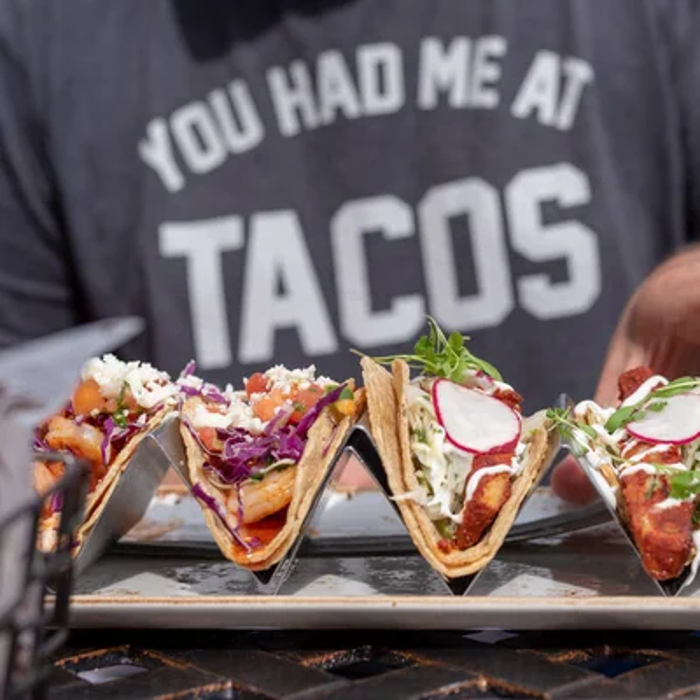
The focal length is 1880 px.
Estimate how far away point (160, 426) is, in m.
0.603
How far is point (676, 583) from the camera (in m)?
0.574
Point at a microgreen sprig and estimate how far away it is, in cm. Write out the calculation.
Position in the image: (443, 356)
Edges: (354, 350), (497, 370)
Apparent size = sqrt((497 - 354)^2 + (370 - 350)^2) = 144 px
Physical size ≈ 4.8 cm
Depth = focal length * physical size / apparent size = 1880 * 4.8 / 144 = 62.7 cm
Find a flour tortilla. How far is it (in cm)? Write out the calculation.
Position in the image: (408, 482)
Edges: (361, 361), (503, 541)
Apparent size = sqrt((503 - 361)^2 + (541 - 361)^2) = 229 px
Physical size ≈ 7.3 cm
Depth = focal length * physical size / apparent size = 1880 * 7.3 / 229 = 59.9 cm
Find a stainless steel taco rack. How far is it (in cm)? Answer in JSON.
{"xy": [518, 534], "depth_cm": 63.6}
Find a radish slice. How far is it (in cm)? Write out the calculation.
Position in the image: (475, 419)
Edges: (431, 392), (517, 445)
Apparent size = sqrt((517 - 431)^2 + (445 - 392)^2) = 101 px
Physical size ≈ 3.3 cm
Depth = focal length * physical size / apparent size = 1880 * 3.3 / 101 = 61.4 cm
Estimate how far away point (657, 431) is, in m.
0.607
